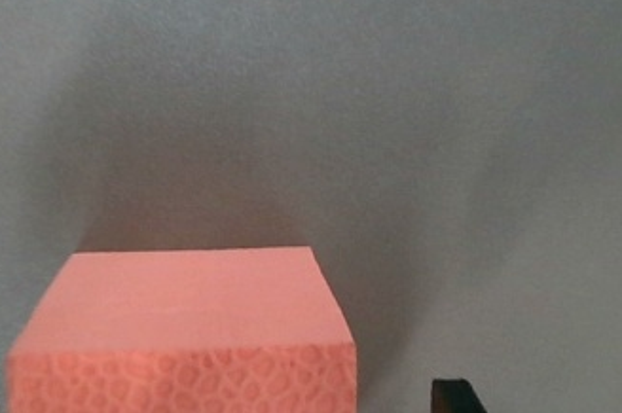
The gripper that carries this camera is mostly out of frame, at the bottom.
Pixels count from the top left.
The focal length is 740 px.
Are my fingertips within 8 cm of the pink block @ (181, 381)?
Yes.
